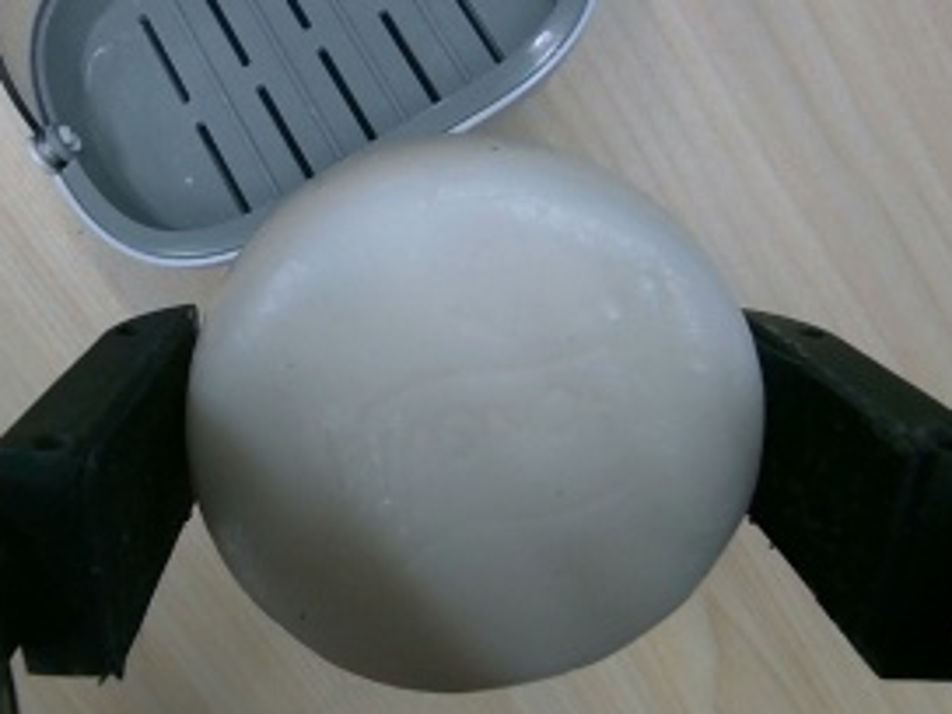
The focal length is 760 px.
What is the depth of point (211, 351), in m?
0.076
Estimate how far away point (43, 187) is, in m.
0.214
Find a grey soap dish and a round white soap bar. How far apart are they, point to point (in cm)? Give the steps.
Grey soap dish: pixel (239, 33), depth ~ 19.5 cm
Round white soap bar: pixel (474, 383), depth ~ 7.0 cm
Gap across the image ~ 9.0 cm
Depth gap = 19.5 - 7.0 = 12.5 cm
Total distance = sqrt(gap across the image**2 + depth gap**2) = sqrt(9.0**2 + 12.5**2) = 15.4 cm
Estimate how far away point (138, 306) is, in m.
0.219
